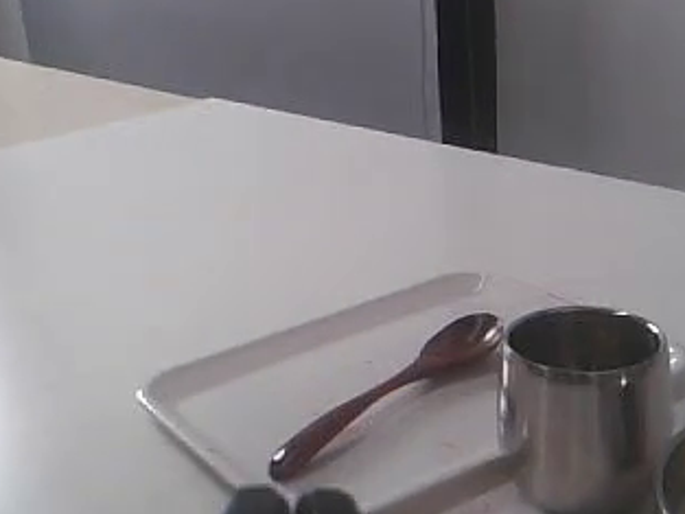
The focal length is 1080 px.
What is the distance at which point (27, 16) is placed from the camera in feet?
8.260

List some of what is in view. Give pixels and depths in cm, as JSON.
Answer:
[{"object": "spoon", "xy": [384, 392], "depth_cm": 57.9}]

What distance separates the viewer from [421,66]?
1.557m

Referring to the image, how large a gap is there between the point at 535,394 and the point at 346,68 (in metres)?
1.265

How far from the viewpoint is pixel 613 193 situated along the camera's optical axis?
0.891 m

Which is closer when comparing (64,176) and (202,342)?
(202,342)

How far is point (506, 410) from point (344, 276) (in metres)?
0.289

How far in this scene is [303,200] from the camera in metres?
0.923

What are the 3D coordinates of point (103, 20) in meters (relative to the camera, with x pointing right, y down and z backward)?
(-0.498, -0.493, -2.239)

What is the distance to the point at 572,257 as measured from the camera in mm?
768

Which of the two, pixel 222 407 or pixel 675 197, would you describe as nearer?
pixel 222 407

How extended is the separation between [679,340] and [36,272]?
17.98 inches

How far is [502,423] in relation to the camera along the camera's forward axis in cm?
49.1

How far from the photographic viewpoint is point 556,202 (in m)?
0.878

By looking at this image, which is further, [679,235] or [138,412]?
[679,235]

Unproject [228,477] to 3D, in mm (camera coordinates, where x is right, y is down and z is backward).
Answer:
(-55, 107, -517)

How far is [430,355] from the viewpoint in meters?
0.614

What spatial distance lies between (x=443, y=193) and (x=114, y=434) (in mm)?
431
